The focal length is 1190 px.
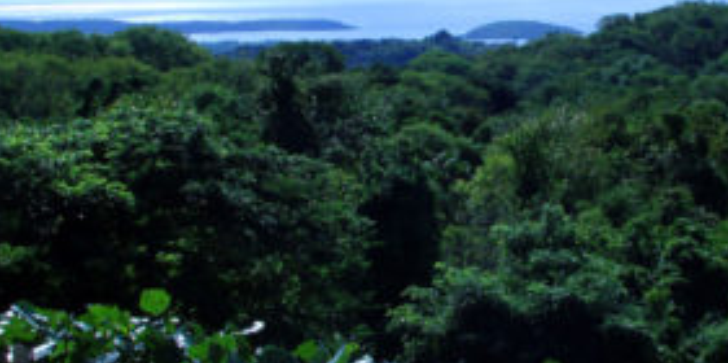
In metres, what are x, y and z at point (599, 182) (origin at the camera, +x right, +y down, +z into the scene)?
(4.99, 0.04, 24.87)

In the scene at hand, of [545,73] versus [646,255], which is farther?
[545,73]

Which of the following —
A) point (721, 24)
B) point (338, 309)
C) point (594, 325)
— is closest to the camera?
point (594, 325)

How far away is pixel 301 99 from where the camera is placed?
79.6 feet

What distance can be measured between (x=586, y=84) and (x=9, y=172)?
32278mm

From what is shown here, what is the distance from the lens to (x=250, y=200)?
13.3 meters

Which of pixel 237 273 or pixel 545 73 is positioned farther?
pixel 545 73

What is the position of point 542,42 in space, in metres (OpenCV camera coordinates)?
(8.48, -6.59, 55.81)

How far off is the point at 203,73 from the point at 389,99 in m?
5.53

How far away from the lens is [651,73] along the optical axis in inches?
1641

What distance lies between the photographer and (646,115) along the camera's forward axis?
93.7ft

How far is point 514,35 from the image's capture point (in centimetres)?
6050

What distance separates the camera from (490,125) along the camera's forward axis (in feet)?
123

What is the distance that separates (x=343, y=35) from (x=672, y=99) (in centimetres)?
3607

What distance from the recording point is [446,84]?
45513mm

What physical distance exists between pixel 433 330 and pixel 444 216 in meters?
10.4

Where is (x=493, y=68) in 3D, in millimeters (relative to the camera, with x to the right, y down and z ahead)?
(5570, -4852, 50851)

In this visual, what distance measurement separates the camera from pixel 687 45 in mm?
47595

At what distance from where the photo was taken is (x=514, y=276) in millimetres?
14581

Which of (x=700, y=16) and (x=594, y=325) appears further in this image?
(x=700, y=16)

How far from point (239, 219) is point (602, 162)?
13623 millimetres

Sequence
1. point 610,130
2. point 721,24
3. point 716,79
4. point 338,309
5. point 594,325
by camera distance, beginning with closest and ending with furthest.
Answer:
1. point 594,325
2. point 338,309
3. point 610,130
4. point 716,79
5. point 721,24

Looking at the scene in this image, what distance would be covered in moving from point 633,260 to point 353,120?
848 cm
